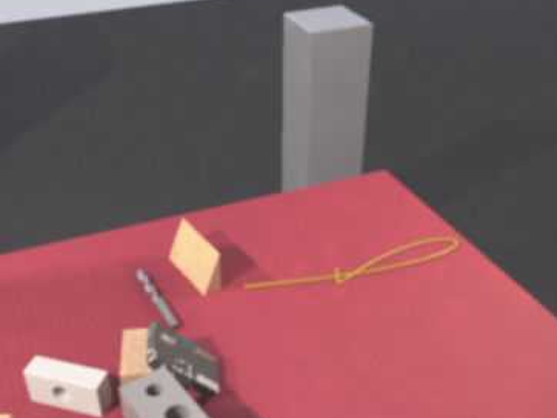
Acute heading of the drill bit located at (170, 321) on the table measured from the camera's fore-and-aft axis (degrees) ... 28
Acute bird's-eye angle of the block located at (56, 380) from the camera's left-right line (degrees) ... 16
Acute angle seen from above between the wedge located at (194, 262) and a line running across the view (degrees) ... 56
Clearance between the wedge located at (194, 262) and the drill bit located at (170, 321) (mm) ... 44
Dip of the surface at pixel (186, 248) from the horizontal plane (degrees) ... 66
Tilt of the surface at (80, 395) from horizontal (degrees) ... 90
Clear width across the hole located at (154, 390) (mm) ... 17
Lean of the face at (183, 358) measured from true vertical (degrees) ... 48
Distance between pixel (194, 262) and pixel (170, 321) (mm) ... 104
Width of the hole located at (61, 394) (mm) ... 21
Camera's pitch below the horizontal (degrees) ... 32
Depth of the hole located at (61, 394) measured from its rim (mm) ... 10
